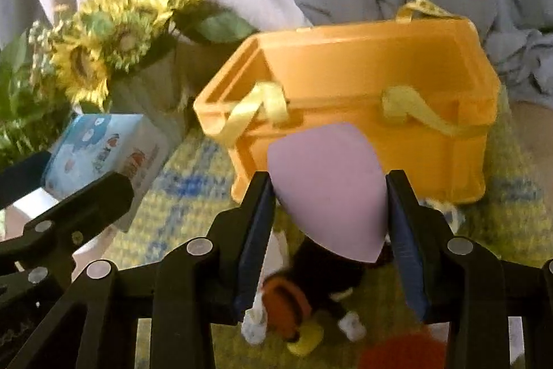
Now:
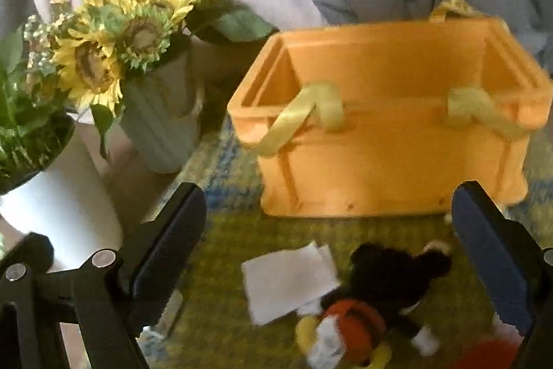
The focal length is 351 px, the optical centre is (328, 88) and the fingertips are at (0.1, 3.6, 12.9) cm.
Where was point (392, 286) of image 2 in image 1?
[327, 271]
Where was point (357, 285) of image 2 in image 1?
[296, 268]
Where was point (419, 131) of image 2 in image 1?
[361, 127]
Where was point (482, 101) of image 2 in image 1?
[415, 100]
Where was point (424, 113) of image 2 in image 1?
[364, 111]
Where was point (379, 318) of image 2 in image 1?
[303, 298]
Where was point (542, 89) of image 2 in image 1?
[486, 88]
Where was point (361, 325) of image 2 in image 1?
[285, 302]
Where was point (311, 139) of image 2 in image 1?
[265, 133]
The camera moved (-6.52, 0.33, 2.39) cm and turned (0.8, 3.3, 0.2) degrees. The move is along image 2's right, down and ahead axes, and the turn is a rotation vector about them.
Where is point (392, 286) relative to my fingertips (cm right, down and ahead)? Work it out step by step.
Match in image 1: (327, 271)
Lens distortion: too large to triangulate
Depth by eye ≈ 22.6 cm
Right of the camera ≈ 4.7 cm
Down from the camera ≈ 14.7 cm
From the fingertips = (right, down, depth) − fingertips = (4.7, 14.7, 22.6) − (0.1, 3.6, 12.9) = (4.6, 11.1, 9.7) cm
If I closed now, would that point be between the fingertips? no
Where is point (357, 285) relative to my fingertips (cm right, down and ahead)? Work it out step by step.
Match in image 1: (296, 268)
Lens distortion: too large to triangulate
Depth by eye ≈ 23.4 cm
Right of the camera ≈ 2.2 cm
Down from the camera ≈ 14.9 cm
From the fingertips = (right, down, depth) − fingertips = (2.2, 14.9, 23.4) − (0.1, 3.6, 12.9) = (2.1, 11.3, 10.5) cm
If I closed now, would that point be between the fingertips? no
